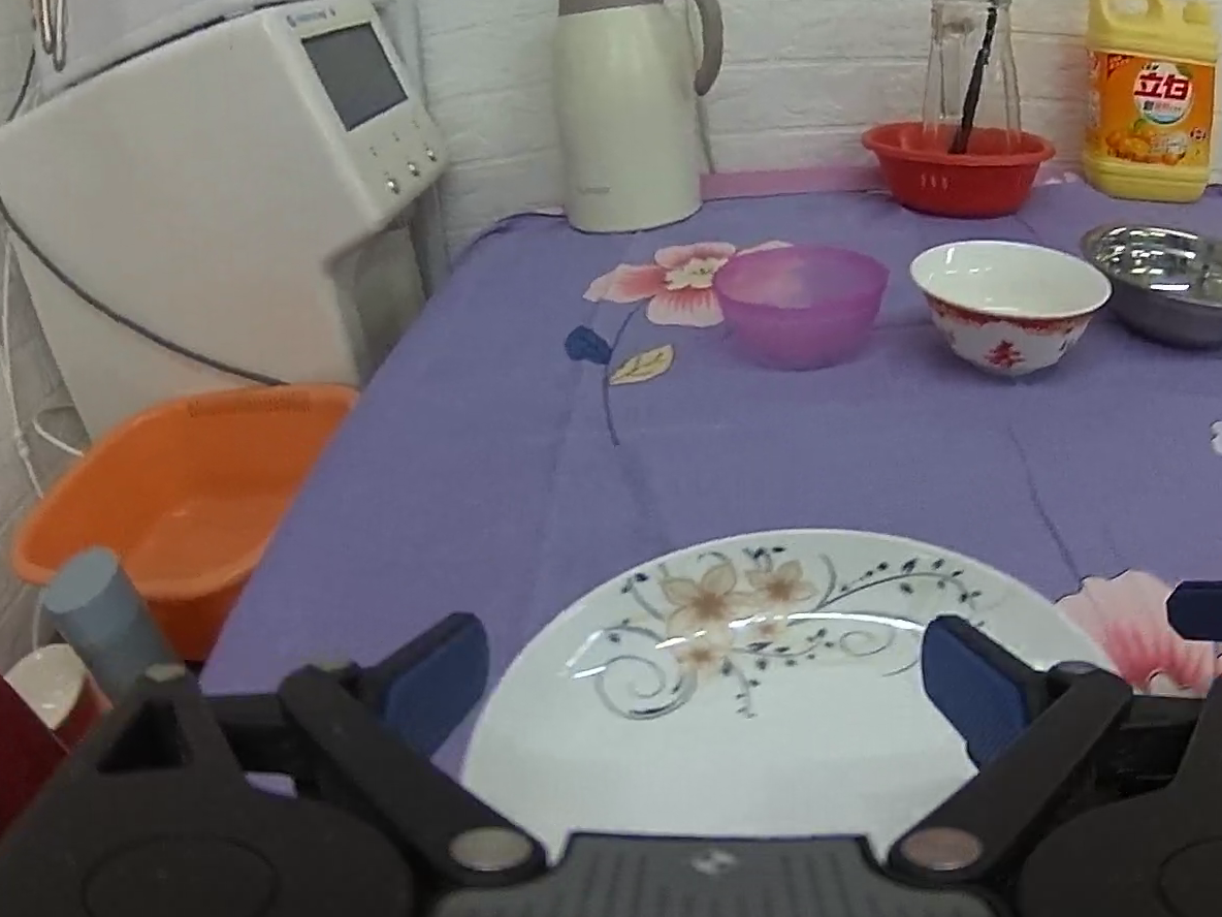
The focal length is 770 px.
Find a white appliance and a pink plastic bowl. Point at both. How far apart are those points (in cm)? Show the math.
White appliance: pixel (229, 187), depth ~ 53.6 cm
Pink plastic bowl: pixel (802, 326), depth ~ 40.4 cm
Gap across the image ~ 49.0 cm
Depth gap = 53.6 - 40.4 = 13.2 cm
Straight-line distance = sqrt(gap across the image**2 + depth gap**2) = sqrt(49.0**2 + 13.2**2) = 50.7 cm
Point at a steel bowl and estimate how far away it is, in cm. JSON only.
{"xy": [1163, 298], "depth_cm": 39.5}
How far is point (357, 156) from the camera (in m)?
0.56
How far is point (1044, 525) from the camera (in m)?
0.31
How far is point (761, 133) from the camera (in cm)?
77.9
